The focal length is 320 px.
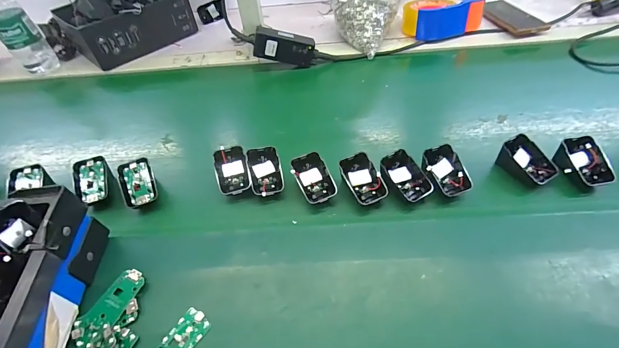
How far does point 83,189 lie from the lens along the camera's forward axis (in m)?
0.439

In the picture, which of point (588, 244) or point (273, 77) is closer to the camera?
point (588, 244)

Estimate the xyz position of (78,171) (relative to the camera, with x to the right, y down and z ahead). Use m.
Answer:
(-0.328, -0.004, 0.451)

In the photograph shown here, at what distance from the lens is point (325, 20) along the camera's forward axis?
2.527 feet

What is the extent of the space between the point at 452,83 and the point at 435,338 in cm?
57.4

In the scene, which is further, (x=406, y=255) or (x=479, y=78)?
(x=479, y=78)

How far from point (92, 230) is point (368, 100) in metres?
0.575

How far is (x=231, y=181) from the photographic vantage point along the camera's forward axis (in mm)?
444

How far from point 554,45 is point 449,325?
61.6 cm

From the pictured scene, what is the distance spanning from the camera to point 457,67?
27.78 inches

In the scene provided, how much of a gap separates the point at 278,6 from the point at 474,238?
791mm

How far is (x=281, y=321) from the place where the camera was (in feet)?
1.099

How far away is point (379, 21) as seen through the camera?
644 millimetres

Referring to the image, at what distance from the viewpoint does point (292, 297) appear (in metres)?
0.347

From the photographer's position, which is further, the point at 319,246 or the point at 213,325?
the point at 319,246

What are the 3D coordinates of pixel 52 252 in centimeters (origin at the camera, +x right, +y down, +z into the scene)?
(-25.2, 7.7, 31.1)

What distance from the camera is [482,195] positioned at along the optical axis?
432 millimetres

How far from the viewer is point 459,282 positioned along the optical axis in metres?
0.352

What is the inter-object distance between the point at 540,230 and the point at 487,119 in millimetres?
216

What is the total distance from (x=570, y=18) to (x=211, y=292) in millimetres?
907

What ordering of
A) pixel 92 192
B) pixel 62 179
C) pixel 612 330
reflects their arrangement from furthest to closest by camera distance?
pixel 62 179 → pixel 92 192 → pixel 612 330

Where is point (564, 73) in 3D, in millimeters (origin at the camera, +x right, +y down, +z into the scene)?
(519, -204, 646)

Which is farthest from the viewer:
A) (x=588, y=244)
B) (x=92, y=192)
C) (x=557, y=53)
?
(x=557, y=53)
